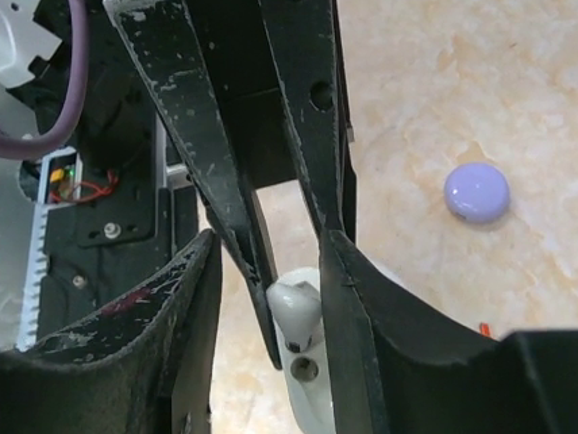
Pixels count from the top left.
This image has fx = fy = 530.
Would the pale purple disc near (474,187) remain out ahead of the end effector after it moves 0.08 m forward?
yes
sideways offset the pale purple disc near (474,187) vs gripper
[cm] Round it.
15 cm right
